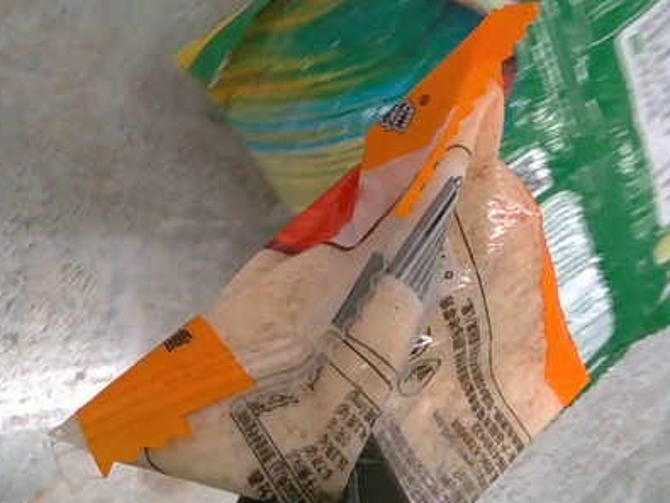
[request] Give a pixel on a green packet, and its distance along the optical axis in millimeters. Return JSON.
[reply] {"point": [586, 78], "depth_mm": 151}
